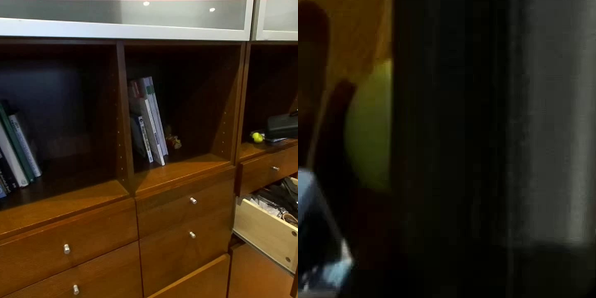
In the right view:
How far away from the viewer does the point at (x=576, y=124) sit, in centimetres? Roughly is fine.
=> Somewhere near 14 cm.
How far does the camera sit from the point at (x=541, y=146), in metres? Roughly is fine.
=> It's roughly 0.14 m from the lens.
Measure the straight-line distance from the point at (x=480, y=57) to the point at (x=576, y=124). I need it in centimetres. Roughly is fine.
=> I'd say 2 cm.
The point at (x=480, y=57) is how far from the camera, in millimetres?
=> I'd estimate 135 mm.
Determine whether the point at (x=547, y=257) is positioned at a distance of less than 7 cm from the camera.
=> Nope.
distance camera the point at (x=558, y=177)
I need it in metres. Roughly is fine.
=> It's about 0.14 m away.
